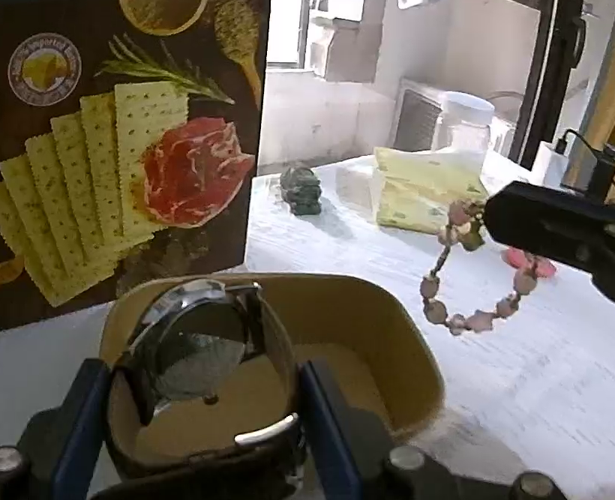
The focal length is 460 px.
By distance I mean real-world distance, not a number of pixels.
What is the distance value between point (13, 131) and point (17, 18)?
62 mm

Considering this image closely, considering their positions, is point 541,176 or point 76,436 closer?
point 76,436

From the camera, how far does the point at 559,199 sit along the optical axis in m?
0.14

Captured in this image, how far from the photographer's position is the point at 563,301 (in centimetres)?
39.6

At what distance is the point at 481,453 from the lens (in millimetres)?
252

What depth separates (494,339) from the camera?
13.44 inches

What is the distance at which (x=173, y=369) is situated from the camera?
0.13 metres

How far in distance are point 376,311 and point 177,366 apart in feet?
0.57

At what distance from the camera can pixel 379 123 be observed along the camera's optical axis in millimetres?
2469

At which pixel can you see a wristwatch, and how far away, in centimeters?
(200, 362), 12.9 centimeters

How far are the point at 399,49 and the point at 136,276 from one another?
7.591 ft

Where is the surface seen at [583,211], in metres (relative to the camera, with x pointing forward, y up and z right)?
(0.127, 0.012, 0.089)

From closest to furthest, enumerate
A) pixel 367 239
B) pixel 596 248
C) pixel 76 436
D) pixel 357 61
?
pixel 76 436, pixel 596 248, pixel 367 239, pixel 357 61

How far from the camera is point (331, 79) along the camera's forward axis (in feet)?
7.21

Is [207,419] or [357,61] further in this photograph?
[357,61]

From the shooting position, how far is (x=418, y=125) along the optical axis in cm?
242.3

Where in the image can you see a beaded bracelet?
[470, 279]

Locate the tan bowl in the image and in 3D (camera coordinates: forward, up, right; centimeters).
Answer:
(403, 339), at (26.1, -5.1, 5.7)

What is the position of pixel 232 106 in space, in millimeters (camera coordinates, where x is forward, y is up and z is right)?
(288, 94, -47)

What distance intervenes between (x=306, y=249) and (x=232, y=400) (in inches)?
7.69
